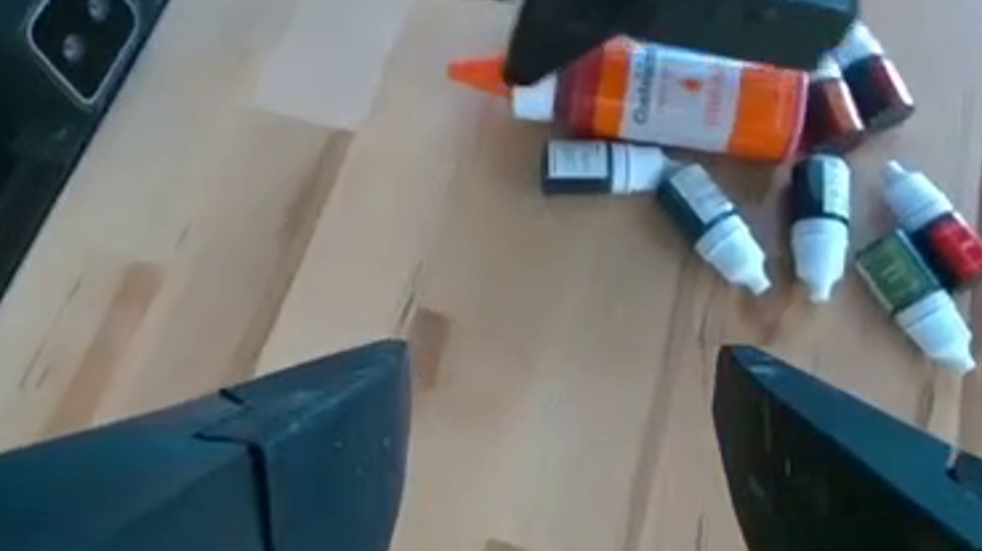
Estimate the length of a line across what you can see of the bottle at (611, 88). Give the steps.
Actual span ~ 12.0 cm
Endpoints: (451, 66), (801, 115)
Apparent span = sqrt((801 - 451)**2 + (115 - 66)**2) = 353 px
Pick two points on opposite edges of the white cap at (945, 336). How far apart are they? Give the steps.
Actual span ~ 2.7 cm
Endpoints: (917, 302), (973, 369)
Apparent span = sqrt((973 - 917)**2 + (369 - 302)**2) = 87 px
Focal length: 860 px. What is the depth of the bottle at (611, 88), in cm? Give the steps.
Distance = focal length * actual span / apparent span = 860 * 12.0 / 353 = 29.2 cm
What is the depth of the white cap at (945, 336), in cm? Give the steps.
Distance = focal length * actual span / apparent span = 860 * 2.7 / 87 = 26.7 cm
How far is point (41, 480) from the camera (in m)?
0.053
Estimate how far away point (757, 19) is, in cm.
17.5
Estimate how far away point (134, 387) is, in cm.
28.1
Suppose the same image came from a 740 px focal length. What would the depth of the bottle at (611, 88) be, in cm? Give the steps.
Distance = focal length * actual span / apparent span = 740 * 12.0 / 353 = 25.2 cm
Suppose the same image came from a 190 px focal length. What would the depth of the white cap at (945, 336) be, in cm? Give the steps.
Distance = focal length * actual span / apparent span = 190 * 2.7 / 87 = 5.9 cm
